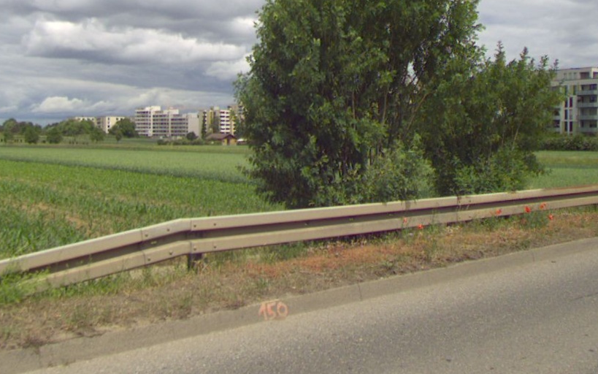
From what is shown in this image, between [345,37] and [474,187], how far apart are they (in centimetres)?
321

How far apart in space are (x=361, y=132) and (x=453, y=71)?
1.47m

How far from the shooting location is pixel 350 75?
803cm

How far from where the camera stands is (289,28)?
25.7 feet

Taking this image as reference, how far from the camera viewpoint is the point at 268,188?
8742 mm

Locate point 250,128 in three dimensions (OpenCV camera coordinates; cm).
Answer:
(-57, -67, 843)

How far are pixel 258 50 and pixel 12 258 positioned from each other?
344 inches

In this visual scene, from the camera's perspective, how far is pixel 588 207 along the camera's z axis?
11.6m

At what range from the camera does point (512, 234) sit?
906 centimetres

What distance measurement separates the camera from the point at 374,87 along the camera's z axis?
8290mm

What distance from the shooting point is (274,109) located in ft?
26.6

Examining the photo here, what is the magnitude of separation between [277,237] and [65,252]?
740 centimetres

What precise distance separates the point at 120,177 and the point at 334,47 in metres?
34.7

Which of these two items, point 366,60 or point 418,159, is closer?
point 366,60

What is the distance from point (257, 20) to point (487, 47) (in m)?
2.89

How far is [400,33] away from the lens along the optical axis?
8832 millimetres

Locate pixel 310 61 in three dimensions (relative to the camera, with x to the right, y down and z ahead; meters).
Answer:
(0.12, -1.32, 7.85)

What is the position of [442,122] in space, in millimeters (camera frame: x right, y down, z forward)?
(2067, -913, 10649)

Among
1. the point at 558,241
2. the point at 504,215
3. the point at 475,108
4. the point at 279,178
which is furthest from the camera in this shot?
the point at 475,108

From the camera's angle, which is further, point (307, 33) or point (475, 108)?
point (475, 108)

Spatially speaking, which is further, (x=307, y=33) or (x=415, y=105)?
(x=415, y=105)

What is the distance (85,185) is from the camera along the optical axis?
35.9m

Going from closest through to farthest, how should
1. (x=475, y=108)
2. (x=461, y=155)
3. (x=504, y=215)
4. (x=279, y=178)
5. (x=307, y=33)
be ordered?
(x=307, y=33) < (x=279, y=178) < (x=504, y=215) < (x=461, y=155) < (x=475, y=108)
